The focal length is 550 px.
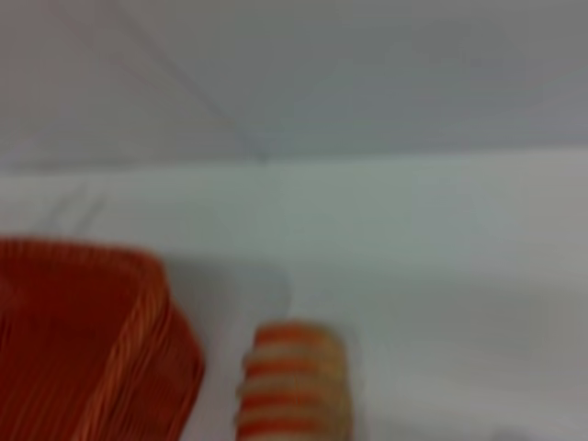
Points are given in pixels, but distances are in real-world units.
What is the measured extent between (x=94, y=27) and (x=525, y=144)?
0.281 metres

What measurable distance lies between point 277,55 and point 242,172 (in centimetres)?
14.3

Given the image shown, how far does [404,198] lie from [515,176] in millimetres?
69

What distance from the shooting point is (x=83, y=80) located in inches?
16.52

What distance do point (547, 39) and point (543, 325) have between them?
5.62 inches

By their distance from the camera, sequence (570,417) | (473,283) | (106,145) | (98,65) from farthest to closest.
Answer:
(106,145) > (98,65) > (473,283) > (570,417)

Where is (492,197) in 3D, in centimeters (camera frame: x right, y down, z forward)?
(11.8, -1.5, 34.2)

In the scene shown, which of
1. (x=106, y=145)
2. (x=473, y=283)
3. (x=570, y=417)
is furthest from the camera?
(x=106, y=145)

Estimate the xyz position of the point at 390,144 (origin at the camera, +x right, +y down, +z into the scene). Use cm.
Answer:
(6.3, -5.4, 38.6)

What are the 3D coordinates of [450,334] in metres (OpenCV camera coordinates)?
(0.083, 0.062, 0.307)

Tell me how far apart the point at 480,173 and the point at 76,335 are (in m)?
0.322

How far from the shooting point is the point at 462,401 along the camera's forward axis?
0.287 meters

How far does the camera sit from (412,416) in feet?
0.962

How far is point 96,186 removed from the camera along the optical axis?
21.63 inches

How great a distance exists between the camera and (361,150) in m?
0.402

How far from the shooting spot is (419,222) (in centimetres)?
35.5

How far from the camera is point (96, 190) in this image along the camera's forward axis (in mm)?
545

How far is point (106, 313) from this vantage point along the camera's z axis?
0.399m

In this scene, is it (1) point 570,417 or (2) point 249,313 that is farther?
(2) point 249,313

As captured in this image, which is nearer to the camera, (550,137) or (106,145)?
(550,137)

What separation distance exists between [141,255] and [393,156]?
186mm

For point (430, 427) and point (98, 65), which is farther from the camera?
point (98, 65)

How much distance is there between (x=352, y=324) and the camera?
33.6cm
